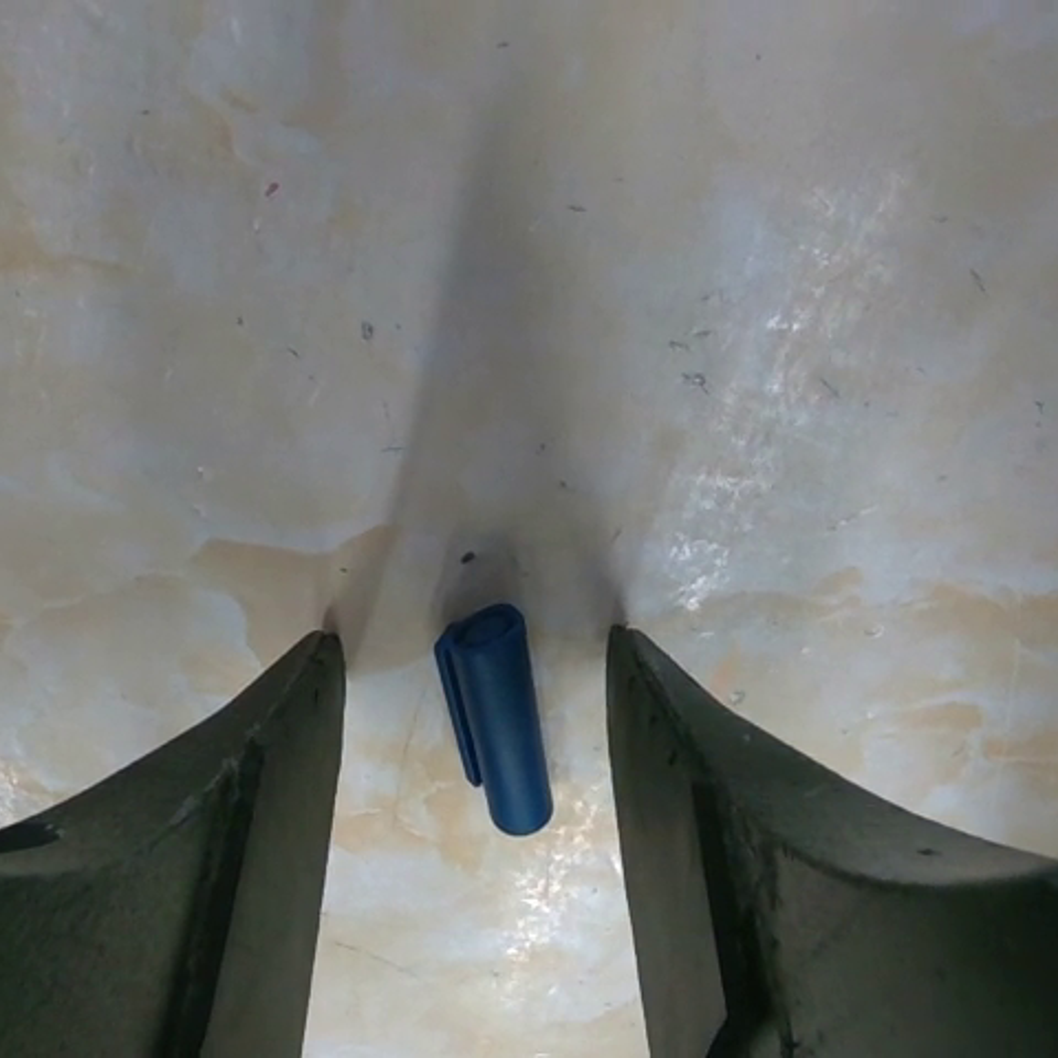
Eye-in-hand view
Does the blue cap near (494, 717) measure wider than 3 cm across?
No

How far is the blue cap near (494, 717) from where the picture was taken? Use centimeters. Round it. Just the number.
15

